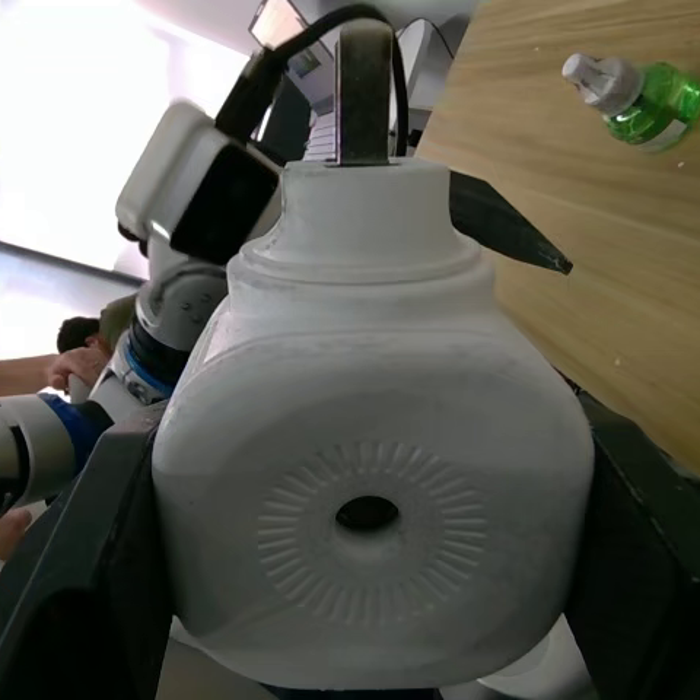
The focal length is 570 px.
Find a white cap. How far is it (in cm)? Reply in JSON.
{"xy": [607, 83], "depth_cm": 30.3}
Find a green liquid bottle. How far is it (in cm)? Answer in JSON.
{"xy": [649, 105], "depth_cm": 30.6}
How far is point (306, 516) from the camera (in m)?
0.071
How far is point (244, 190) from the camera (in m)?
0.186
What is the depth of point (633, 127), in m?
0.318
